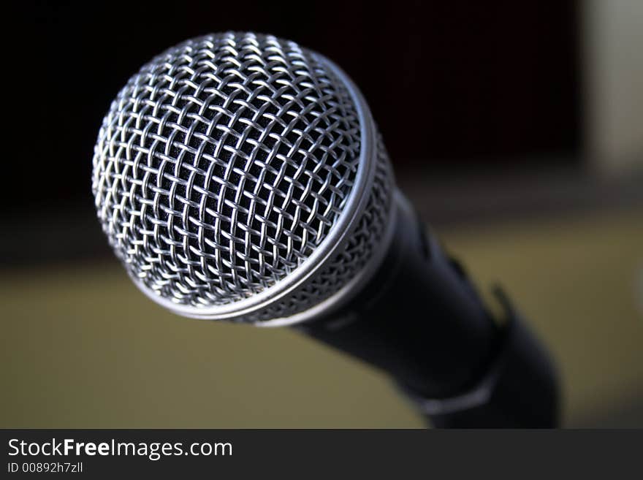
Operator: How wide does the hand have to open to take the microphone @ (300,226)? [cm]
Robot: It's about 4.2 cm across.
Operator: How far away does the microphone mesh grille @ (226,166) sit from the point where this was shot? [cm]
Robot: 14.4 cm from the camera.
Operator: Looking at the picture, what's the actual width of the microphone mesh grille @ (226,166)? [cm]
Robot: About 5.0 cm, judging by the image.
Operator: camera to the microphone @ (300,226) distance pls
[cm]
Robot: I'd say 14.7 cm.
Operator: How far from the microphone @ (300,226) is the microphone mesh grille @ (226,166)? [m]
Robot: About 0.016 m apart.
